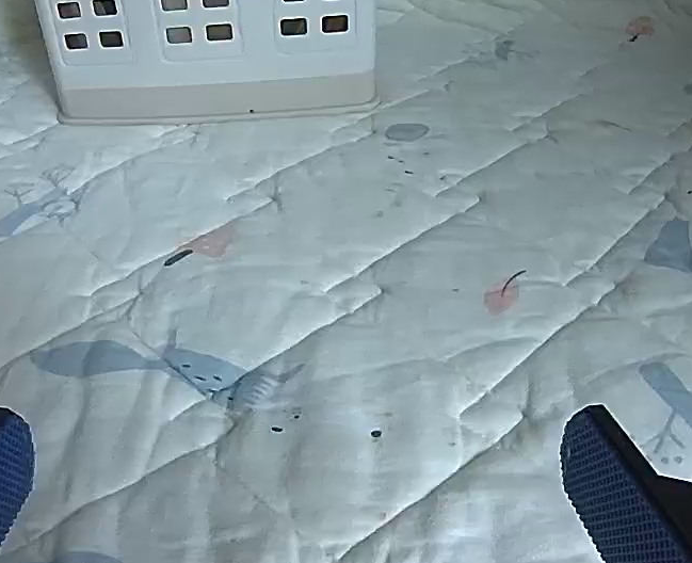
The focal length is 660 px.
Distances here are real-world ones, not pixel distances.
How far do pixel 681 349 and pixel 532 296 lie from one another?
6.4 cm

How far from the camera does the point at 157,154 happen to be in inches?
13.11

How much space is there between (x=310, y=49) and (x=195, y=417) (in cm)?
21.5

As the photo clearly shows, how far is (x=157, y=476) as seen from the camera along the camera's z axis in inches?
7.81

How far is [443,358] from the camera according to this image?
0.233m

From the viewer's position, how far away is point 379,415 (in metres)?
0.215

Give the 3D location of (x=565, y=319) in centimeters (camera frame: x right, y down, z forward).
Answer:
(8.5, 1.5, 24.5)

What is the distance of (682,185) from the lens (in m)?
0.307

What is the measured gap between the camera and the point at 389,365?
0.758 feet

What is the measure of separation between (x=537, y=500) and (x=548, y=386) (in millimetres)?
46

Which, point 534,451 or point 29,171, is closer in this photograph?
point 534,451

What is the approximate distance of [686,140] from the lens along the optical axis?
0.342 meters

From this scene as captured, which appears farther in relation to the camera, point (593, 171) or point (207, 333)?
point (593, 171)

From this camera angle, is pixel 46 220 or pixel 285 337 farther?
pixel 46 220

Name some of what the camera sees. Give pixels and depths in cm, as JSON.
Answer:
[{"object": "caddy", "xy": [199, 6], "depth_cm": 31.6}]

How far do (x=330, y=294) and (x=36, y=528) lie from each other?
0.139 meters

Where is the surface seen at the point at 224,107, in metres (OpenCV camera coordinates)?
(-0.068, -0.098, 0.358)

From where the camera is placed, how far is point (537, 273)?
0.264 metres
